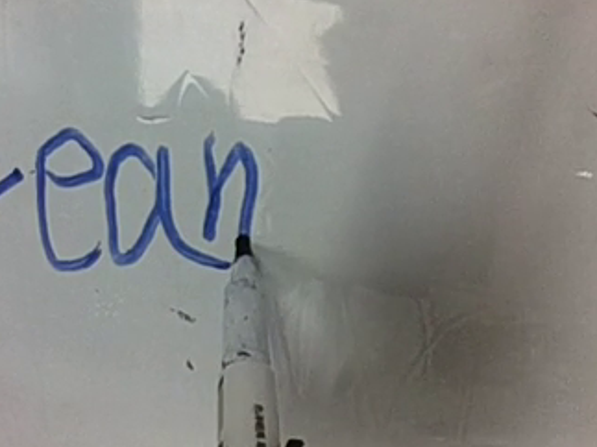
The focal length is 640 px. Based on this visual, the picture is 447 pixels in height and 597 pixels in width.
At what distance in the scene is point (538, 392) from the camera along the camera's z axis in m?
0.152

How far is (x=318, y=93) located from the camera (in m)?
0.128

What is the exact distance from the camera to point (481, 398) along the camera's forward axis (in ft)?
0.505

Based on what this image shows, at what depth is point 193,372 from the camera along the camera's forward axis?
6.12 inches

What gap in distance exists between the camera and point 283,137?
132 millimetres

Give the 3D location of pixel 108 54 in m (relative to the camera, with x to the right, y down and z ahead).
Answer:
(-0.040, -0.036, 0.127)

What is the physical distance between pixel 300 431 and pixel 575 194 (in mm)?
89

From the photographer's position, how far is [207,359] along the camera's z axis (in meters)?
0.153

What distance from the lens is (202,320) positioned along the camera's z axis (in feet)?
0.490

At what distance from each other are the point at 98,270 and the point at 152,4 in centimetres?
6.4

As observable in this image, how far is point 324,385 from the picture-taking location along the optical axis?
0.154 m

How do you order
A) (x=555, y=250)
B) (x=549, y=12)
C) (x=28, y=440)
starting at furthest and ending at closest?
(x=28, y=440) > (x=555, y=250) > (x=549, y=12)

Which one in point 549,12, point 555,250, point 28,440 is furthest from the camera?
point 28,440

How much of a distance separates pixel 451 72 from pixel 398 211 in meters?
0.032

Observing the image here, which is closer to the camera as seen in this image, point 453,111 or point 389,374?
point 453,111

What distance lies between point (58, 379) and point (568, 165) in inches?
5.39

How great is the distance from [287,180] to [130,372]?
2.60 inches

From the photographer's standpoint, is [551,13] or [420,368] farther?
[420,368]

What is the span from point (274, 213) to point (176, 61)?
39 mm

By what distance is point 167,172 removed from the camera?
0.136 metres

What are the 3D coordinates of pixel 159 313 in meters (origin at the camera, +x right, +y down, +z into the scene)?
(-0.033, 0.022, 0.149)

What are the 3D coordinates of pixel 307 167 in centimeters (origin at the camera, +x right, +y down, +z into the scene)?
(0.2, -1.2, 13.4)

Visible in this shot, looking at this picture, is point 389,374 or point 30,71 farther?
point 389,374
